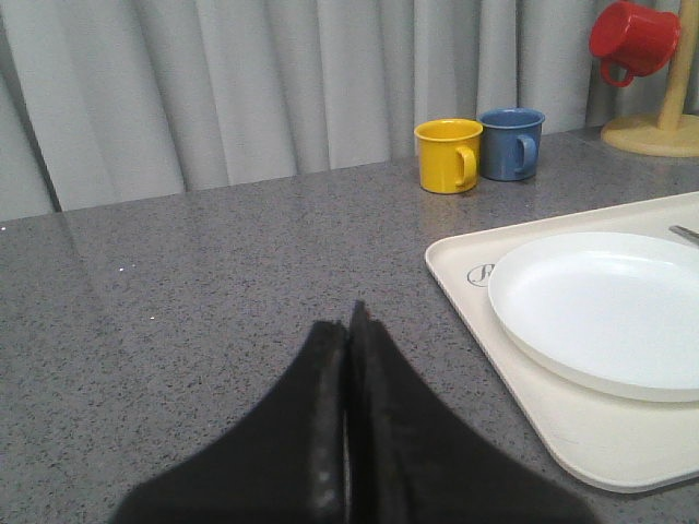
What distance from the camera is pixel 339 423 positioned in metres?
0.081

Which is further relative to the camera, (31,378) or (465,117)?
(465,117)

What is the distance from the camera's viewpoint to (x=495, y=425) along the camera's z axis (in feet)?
1.054

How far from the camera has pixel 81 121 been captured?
63.6cm

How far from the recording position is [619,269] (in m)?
0.448

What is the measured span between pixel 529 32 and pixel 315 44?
11.26 inches

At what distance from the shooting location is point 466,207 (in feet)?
1.943

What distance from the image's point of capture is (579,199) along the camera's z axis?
584 mm

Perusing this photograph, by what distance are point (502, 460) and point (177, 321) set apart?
41.4cm

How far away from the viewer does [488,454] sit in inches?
2.73

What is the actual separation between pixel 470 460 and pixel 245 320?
387 mm

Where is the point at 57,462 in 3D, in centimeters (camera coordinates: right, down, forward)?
(-17.8, 13.6, 32.7)

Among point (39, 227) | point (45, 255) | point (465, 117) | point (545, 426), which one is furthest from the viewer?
point (465, 117)

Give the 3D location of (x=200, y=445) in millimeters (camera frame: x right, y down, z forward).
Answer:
(-91, 127, 328)

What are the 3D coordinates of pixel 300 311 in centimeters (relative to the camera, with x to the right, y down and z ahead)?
(-4.1, 6.1, 44.3)

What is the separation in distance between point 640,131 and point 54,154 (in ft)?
2.449

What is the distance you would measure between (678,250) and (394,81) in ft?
1.329

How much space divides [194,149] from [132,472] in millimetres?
459

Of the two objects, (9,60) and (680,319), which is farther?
(9,60)

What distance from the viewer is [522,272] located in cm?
45.3

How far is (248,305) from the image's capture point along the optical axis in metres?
0.458

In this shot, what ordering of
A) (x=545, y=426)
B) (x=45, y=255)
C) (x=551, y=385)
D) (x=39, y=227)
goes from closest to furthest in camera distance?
1. (x=545, y=426)
2. (x=551, y=385)
3. (x=45, y=255)
4. (x=39, y=227)
